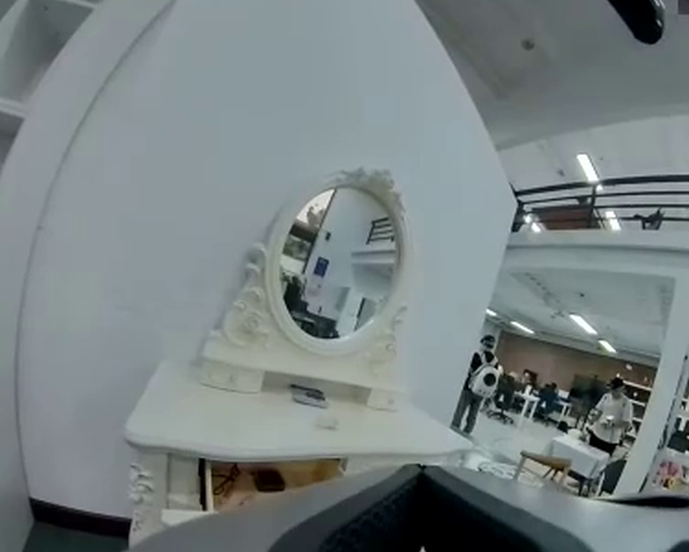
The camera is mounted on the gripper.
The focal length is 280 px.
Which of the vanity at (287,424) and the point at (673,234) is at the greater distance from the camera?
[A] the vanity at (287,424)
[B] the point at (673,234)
[B]
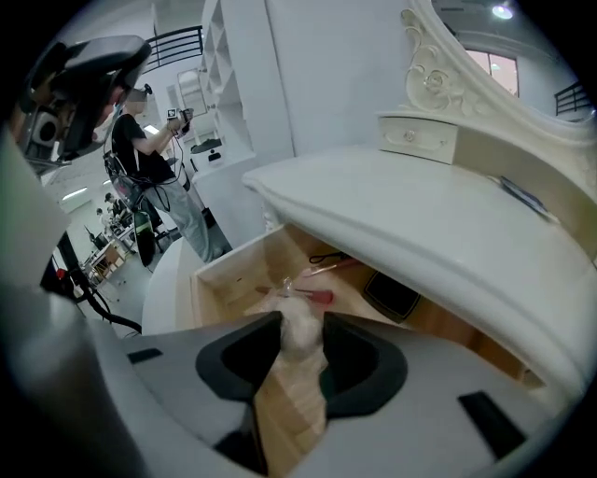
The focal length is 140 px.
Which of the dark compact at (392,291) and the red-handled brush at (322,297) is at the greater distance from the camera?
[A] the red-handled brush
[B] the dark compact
[A]
